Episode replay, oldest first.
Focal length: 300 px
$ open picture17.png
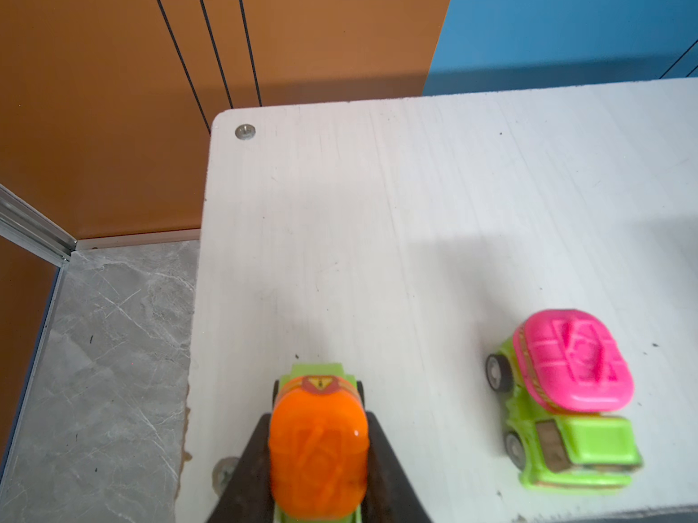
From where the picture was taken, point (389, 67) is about 13.8 in away.
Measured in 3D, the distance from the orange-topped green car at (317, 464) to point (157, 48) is 14.8 in.
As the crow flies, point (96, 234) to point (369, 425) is 25.9 in.
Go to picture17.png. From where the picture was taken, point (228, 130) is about 6.7 in away.
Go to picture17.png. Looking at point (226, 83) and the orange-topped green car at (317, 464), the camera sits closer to the orange-topped green car at (317, 464).
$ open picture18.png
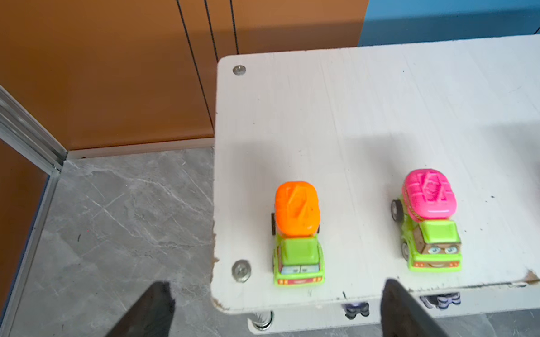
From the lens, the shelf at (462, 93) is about 9.9 in away.
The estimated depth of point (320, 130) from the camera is 9.4 in.
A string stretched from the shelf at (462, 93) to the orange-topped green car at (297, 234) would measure 7.6 in.
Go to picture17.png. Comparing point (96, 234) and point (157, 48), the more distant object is point (96, 234).
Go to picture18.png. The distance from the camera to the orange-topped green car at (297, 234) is 6.8 in.
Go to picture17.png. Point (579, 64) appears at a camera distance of 15.7 in.
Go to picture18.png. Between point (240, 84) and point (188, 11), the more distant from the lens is point (188, 11).
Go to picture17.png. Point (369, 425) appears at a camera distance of 3.0 in.
